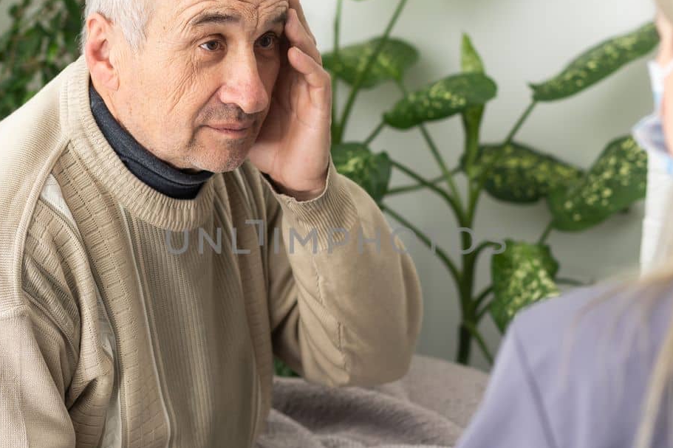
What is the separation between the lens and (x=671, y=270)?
666 mm

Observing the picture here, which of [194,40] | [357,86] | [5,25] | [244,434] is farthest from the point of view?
[5,25]

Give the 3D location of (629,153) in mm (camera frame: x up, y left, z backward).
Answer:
(137, -574, -2014)

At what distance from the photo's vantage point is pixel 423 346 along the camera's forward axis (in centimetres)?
271

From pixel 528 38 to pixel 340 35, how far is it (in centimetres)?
46

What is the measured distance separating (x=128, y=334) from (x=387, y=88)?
144cm

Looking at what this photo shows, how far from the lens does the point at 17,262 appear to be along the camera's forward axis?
1.08 metres

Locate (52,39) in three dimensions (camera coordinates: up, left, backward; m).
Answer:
(0.40, 0.62, -2.24)

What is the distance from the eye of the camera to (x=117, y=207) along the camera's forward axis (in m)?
1.20

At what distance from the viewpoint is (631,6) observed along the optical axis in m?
2.18

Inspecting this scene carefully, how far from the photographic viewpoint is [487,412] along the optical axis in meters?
0.71

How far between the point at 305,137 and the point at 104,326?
1.09 feet

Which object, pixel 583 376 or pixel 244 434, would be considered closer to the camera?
pixel 583 376

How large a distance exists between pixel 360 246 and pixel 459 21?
3.78ft

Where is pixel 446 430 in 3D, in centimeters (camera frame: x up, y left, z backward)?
(-33, -17, -162)

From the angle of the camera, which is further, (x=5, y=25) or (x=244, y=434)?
(x=5, y=25)

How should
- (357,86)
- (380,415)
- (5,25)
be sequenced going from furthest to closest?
1. (5,25)
2. (357,86)
3. (380,415)

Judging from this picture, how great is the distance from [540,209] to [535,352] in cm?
181

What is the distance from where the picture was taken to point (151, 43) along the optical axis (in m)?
1.14

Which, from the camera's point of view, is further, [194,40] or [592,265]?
[592,265]

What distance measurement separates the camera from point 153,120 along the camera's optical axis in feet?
3.83

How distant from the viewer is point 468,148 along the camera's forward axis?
2.30m

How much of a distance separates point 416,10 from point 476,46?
166 millimetres
